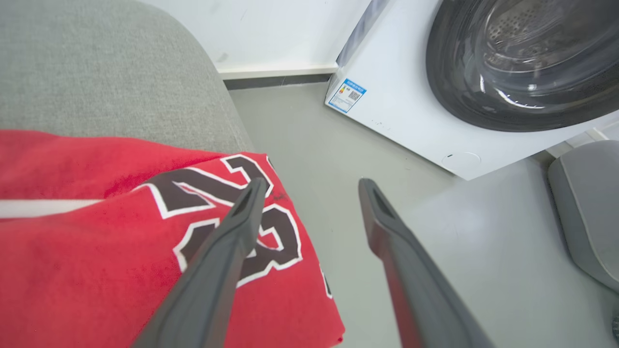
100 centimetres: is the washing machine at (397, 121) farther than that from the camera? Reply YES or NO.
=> NO
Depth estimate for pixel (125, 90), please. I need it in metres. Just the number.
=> 0.169
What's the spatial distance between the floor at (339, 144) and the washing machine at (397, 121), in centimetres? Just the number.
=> 18.4
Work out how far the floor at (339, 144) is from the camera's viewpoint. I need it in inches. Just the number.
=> 26.0
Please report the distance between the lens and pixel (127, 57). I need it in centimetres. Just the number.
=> 18.3
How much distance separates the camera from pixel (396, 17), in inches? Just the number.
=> 18.7
